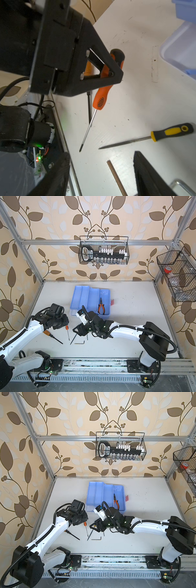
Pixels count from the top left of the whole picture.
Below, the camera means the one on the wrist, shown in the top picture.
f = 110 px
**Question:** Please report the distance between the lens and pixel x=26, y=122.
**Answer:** 26 cm

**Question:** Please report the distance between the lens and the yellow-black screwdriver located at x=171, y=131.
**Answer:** 17 cm

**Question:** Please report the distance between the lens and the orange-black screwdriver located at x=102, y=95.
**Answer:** 16 cm

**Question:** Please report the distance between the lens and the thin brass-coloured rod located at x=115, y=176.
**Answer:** 20 cm

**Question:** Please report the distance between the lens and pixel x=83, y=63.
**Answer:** 11 cm

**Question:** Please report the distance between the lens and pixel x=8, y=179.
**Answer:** 38 cm

